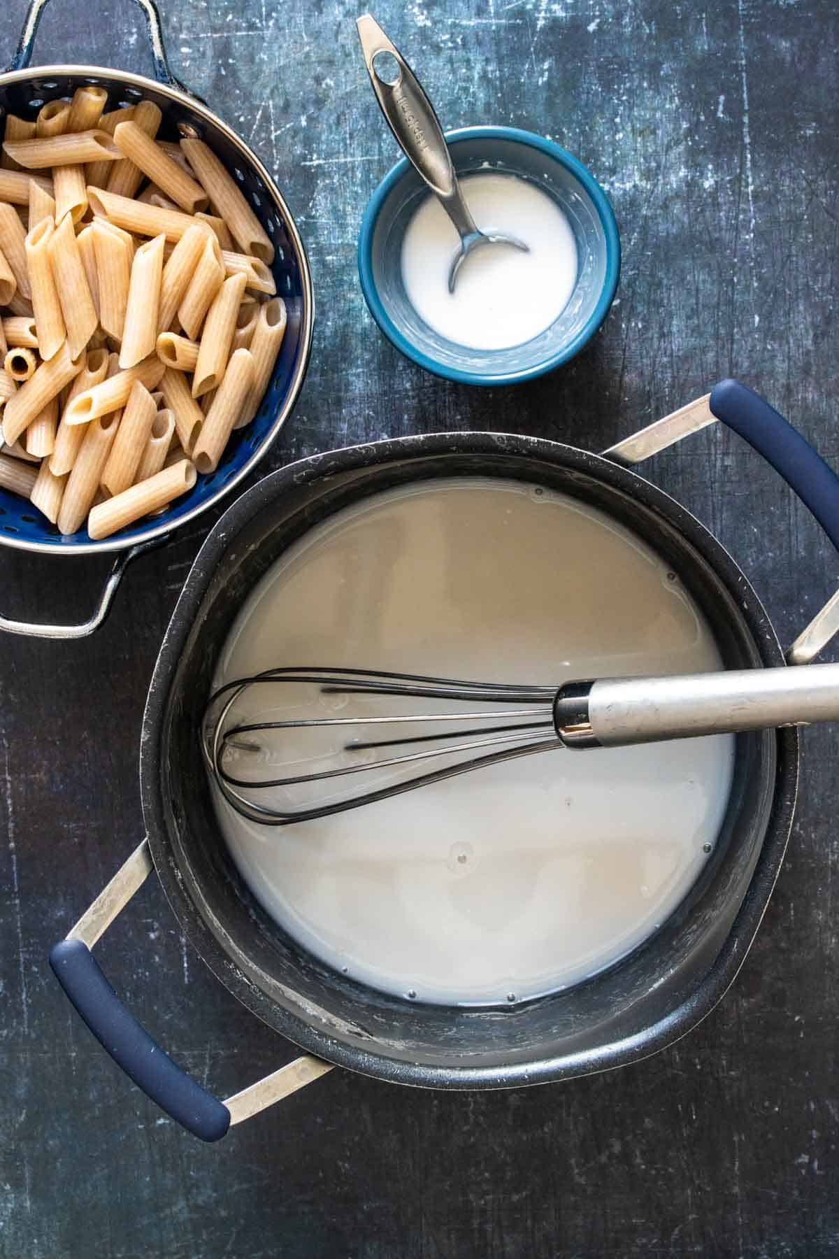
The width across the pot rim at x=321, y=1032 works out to 0.244 metres.
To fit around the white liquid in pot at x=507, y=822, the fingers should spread 0.215 metres.
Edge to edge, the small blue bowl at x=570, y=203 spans 0.101 metres.
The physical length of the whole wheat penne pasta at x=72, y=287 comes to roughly 0.053 metres.
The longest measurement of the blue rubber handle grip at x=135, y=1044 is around 0.091 metres.
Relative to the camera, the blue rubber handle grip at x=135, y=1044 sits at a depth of 0.595 metres.
